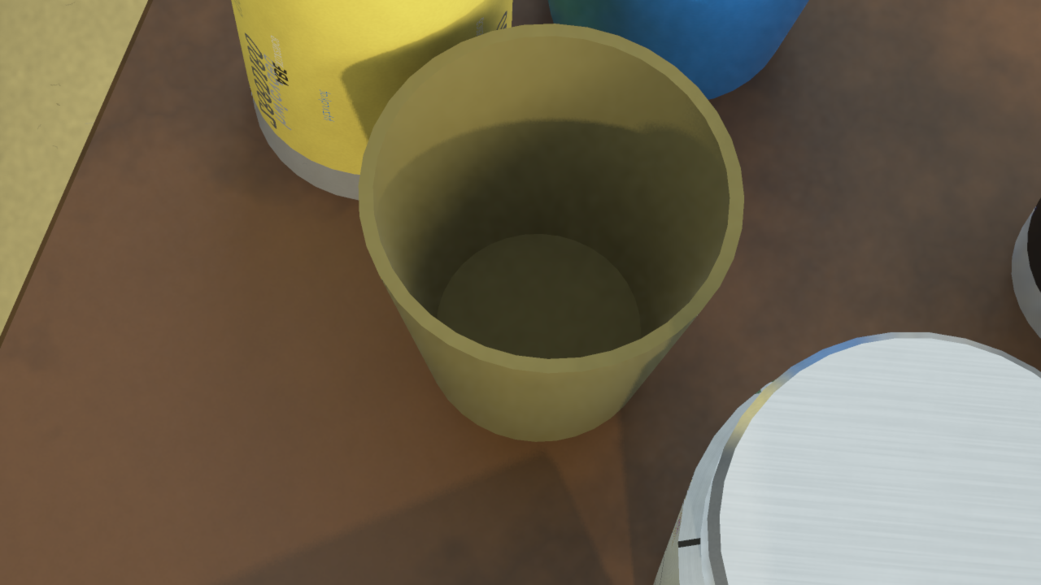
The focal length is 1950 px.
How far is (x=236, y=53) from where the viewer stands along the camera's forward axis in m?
0.502

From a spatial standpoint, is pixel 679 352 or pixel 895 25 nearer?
pixel 679 352

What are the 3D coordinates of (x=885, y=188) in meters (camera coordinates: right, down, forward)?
(0.092, -0.026, 0.492)

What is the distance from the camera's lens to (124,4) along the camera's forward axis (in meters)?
1.485

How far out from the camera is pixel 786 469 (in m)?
0.355

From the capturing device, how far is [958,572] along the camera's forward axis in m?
0.348

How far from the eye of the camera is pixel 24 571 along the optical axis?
44.9cm

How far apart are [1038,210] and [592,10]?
0.384ft

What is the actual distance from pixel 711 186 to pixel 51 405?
0.168 metres

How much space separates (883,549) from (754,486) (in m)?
0.026

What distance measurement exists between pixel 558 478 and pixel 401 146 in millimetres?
95

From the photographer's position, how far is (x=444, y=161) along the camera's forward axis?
1.435 feet

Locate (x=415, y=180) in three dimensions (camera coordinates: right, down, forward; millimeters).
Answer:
(-23, -25, 430)

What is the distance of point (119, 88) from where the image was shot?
1.632 feet

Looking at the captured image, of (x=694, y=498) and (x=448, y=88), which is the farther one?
(x=448, y=88)

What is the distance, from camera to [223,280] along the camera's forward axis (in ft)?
1.568

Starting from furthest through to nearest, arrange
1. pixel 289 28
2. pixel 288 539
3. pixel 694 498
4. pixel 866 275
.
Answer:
pixel 866 275 > pixel 288 539 > pixel 289 28 > pixel 694 498
